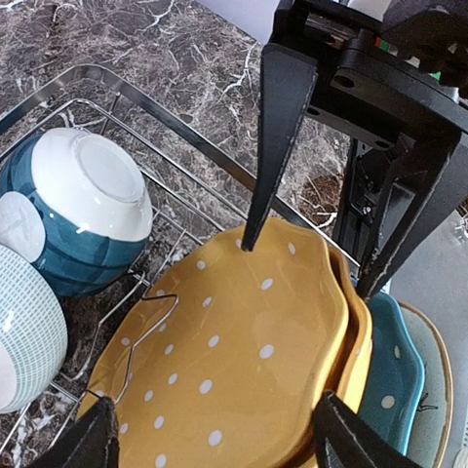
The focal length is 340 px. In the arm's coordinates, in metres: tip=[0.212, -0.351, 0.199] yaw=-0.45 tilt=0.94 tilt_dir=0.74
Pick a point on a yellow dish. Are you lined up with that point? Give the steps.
Yellow dish: pixel (227, 384)
Going straight down, the gripper lands at: (130, 393)
Gap right in the picture ~ 0.031 m
Gap up in the picture ~ 0.008 m
Picture right, in the arm's axes = (cos(yaw), sin(yaw)) = (cos(-0.45), sin(-0.45)) = (0.900, -0.435)
Picture up, in the arm's axes = (-sin(yaw), cos(yaw)) = (0.435, 0.900)
Move = gap right * picture right + gap up * picture up = 0.031 * (0.900, -0.435) + 0.008 * (0.435, 0.900) = (0.031, -0.006) m
Goal = tip + move = (0.212, -0.351) + (0.031, -0.006) = (0.243, -0.357) m
Distance to move = sqrt(0.031**2 + (-0.006)**2) = 0.032 m
Lined up (within 0.02 m)? 0.032 >= 0.02, so no
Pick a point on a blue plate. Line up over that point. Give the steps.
Blue plate: pixel (396, 380)
Going straight down, the gripper lands at: (130, 393)
Gap right in the picture ~ 0.110 m
Gap up in the picture ~ 0.001 m
Picture right, in the arm's axes = (cos(yaw), sin(yaw)) = (cos(-0.45), sin(-0.45)) = (0.900, -0.435)
Picture up, in the arm's axes = (-sin(yaw), cos(yaw)) = (0.435, 0.900)
Move = gap right * picture right + gap up * picture up = 0.110 * (0.900, -0.435) + 0.001 * (0.435, 0.900) = (0.099, -0.047) m
Goal = tip + move = (0.212, -0.351) + (0.099, -0.047) = (0.311, -0.398) m
Distance to move = sqrt(0.099**2 + (-0.047)**2) = 0.110 m
Lined up to begin with (within 0.02 m)? 0.110 >= 0.02, so no
